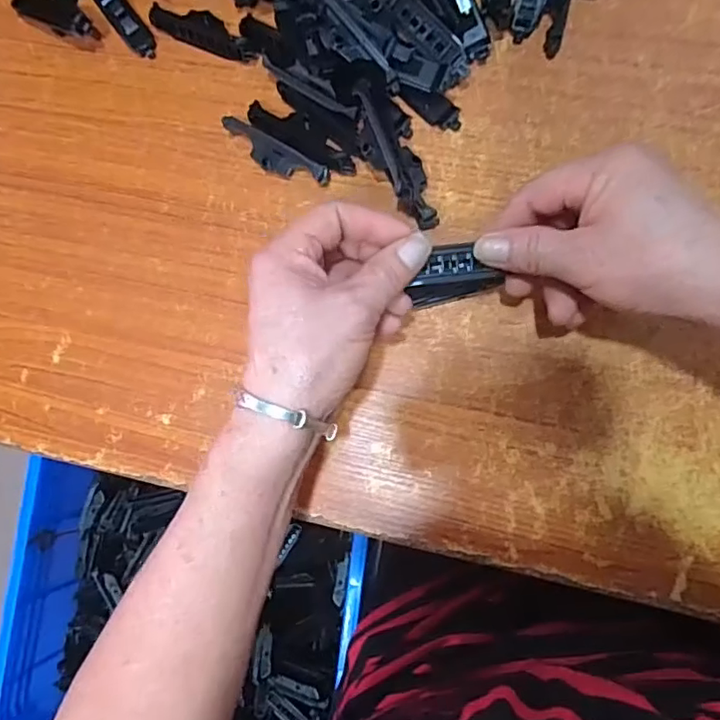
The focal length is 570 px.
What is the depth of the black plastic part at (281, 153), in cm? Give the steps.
Edges: (222, 122), (328, 183)
Physical span ≈ 8.2 cm
Span in the image = sqrt((328 - 222)^2 + (183 - 122)^2) = 122 px
Distance from the camera = focal length * physical span / span in the image = 570 * 8.2 / 122 = 38.3 cm
